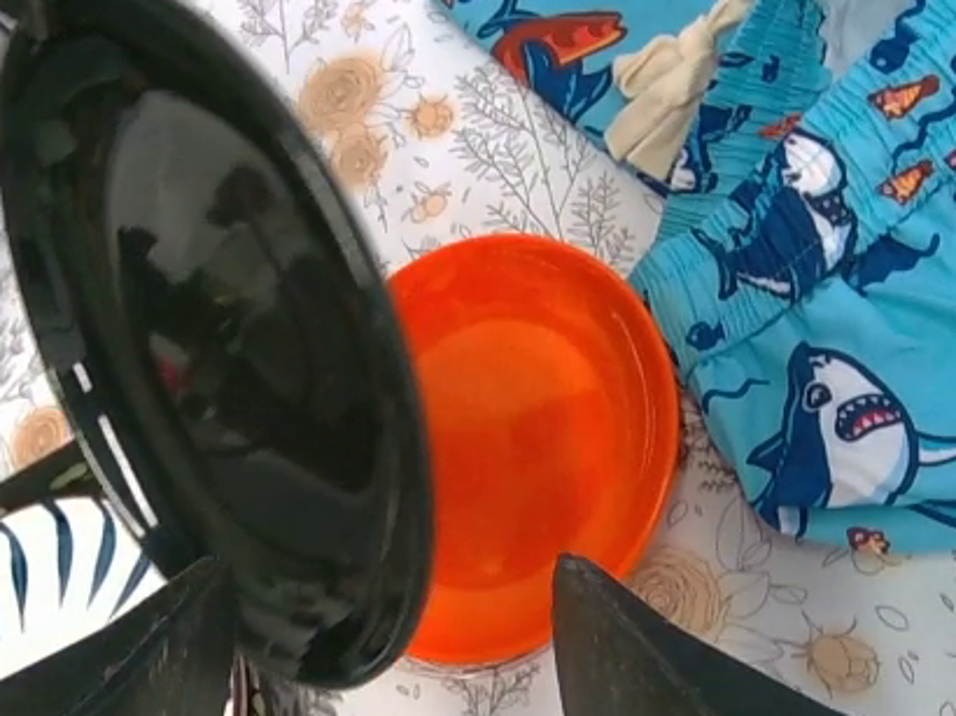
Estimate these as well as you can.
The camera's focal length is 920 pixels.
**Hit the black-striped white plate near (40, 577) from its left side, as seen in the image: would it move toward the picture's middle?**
yes

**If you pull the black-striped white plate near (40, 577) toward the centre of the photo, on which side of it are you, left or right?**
right

